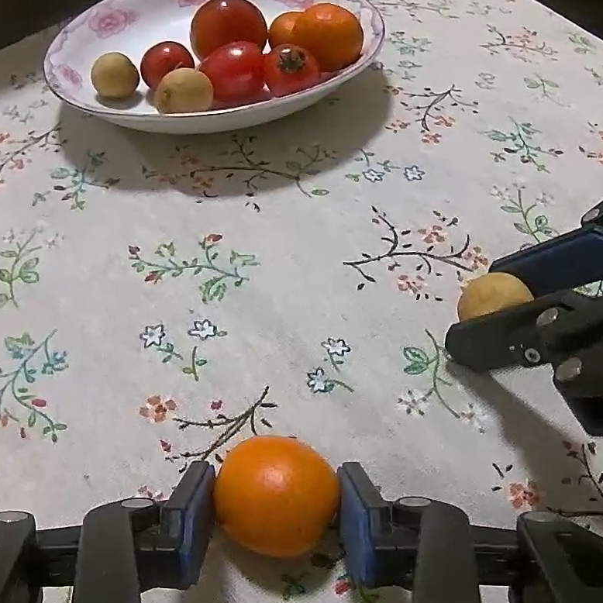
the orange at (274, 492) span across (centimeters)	3
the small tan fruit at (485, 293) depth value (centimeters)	19
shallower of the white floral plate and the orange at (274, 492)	orange
